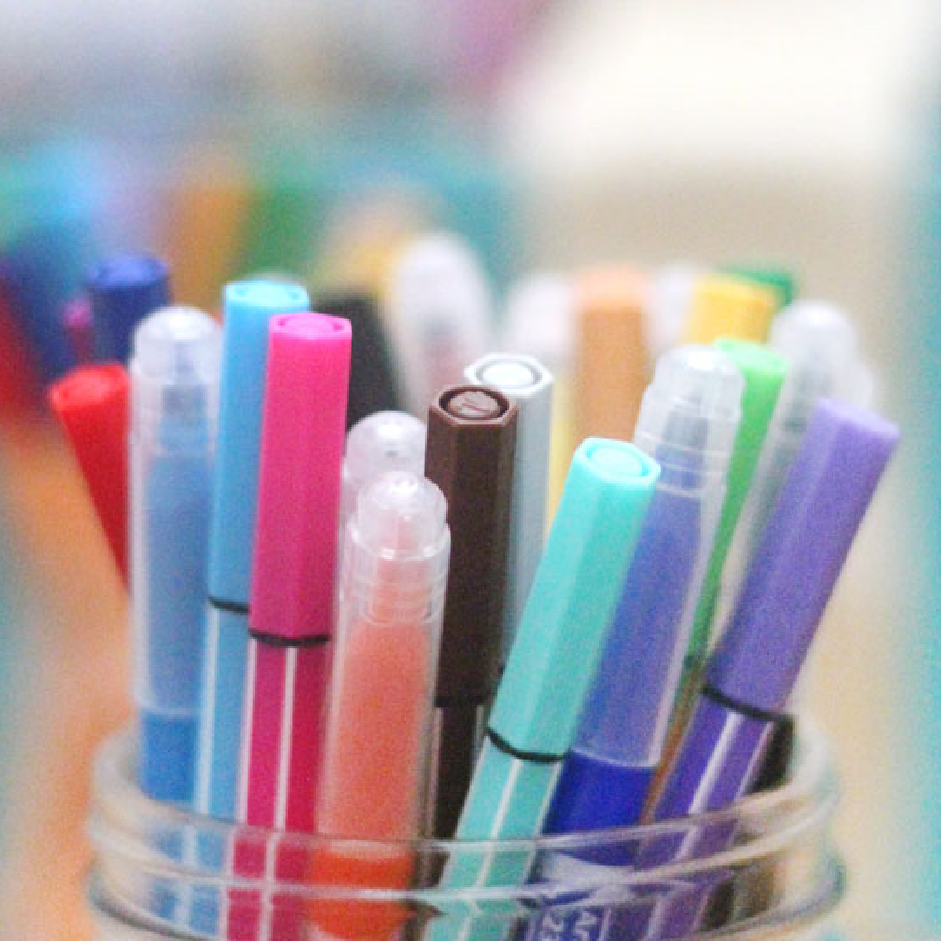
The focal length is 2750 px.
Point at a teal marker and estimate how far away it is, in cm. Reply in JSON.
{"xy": [513, 792], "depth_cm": 32.4}
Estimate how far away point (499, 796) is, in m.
0.33
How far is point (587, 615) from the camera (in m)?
0.31
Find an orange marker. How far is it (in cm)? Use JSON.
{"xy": [372, 794], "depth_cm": 32.4}
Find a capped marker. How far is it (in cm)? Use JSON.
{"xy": [236, 537], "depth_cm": 33.3}
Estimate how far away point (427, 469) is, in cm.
32.0
